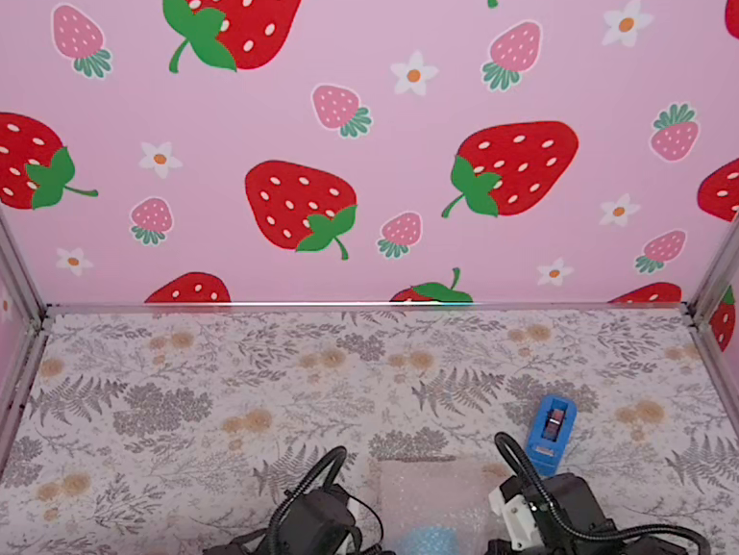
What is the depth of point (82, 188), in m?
1.089
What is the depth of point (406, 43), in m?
0.928
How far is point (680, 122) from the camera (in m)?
1.016
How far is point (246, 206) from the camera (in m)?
1.118
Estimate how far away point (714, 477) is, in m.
1.028
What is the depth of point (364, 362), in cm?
116.6
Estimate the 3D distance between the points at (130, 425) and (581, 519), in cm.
68.6
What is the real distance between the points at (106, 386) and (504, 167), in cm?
71.5
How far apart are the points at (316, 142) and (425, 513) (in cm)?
55.2
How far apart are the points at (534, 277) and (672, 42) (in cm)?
41.5
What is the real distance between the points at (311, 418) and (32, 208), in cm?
55.6
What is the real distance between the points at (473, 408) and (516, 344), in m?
0.167
